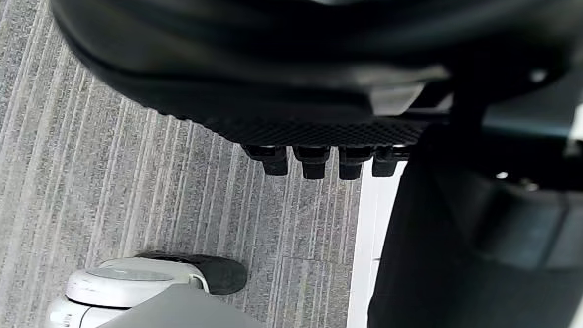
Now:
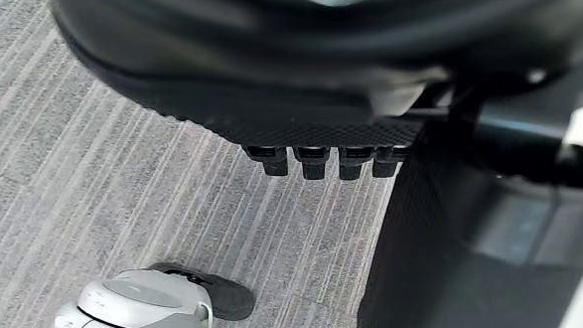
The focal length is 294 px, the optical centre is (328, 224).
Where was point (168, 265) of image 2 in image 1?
[151, 254]
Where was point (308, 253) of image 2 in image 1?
[289, 214]
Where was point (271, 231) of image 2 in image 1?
[246, 199]
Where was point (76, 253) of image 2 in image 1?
[53, 264]
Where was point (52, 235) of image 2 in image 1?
[22, 250]
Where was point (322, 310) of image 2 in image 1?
[315, 265]
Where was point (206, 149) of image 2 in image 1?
[155, 128]
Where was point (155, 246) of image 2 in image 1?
[132, 240]
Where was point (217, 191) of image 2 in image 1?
[179, 170]
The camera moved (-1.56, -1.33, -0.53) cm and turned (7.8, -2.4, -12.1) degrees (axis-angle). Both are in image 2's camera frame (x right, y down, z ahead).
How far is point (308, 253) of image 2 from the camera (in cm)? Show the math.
In image 1: (289, 214)
Lens distortion: small
Corrected for the turn = (289, 214) rotated by (-7.8, 2.4, 12.1) degrees = (300, 247)
Shift in x = 300 - 308 = -8 px, too small to triangulate
Estimated depth ≈ 60.6 cm
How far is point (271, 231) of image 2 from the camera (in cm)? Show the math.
In image 1: (246, 199)
Lens distortion: small
Corrected for the turn = (246, 199) rotated by (-7.8, 2.4, 12.1) degrees = (262, 224)
Shift in x = 262 - 271 = -9 px, too small to triangulate
Estimated depth ≈ 59.2 cm
